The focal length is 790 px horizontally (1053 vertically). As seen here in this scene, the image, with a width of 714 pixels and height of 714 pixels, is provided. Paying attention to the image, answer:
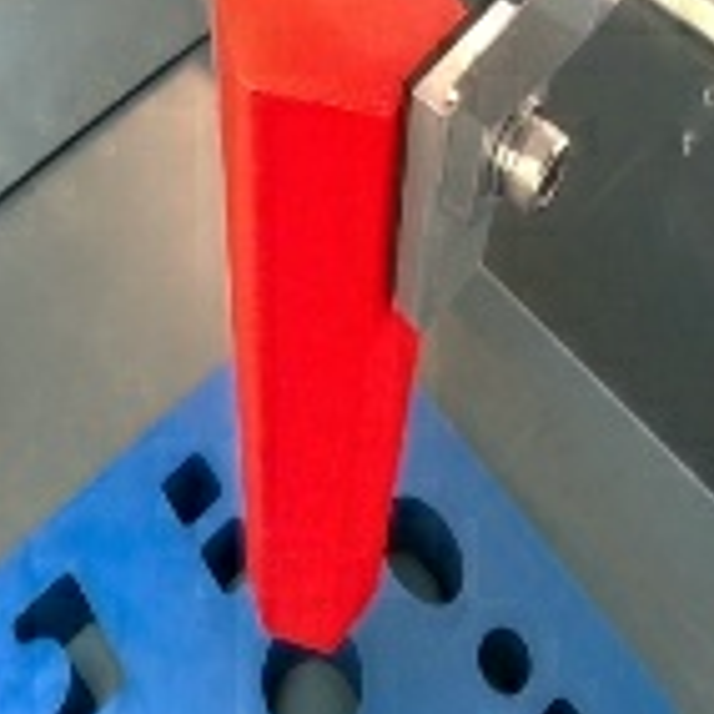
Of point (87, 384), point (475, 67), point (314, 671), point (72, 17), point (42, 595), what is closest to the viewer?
point (475, 67)

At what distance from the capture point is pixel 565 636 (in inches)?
13.85

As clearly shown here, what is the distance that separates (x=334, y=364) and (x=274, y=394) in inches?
0.59

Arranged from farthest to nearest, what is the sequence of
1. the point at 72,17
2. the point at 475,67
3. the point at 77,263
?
the point at 72,17, the point at 77,263, the point at 475,67

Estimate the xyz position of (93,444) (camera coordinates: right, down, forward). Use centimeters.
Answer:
(-15.0, 3.7, 43.5)

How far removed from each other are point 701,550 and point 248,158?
14.90 inches

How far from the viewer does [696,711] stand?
0.39 meters

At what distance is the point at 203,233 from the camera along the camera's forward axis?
0.50 metres

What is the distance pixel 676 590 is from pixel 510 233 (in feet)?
0.56

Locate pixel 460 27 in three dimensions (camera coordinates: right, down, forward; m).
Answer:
(0.015, -0.035, 0.113)

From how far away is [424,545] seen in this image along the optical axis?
39.6 cm

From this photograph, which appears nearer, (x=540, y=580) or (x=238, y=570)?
(x=540, y=580)

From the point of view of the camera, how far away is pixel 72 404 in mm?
446

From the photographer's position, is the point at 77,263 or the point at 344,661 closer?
the point at 344,661

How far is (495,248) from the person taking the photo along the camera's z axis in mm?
486

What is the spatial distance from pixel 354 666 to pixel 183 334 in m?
0.19

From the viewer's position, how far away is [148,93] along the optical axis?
1.822 feet

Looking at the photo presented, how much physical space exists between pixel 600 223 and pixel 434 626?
0.18m

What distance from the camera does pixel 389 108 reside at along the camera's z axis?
0.355 ft

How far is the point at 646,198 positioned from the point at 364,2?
1.019 ft

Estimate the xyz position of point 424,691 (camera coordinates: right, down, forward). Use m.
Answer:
(0.029, 0.108, 0.339)

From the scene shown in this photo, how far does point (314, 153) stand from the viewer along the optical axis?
0.11m

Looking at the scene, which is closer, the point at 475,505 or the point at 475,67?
the point at 475,67
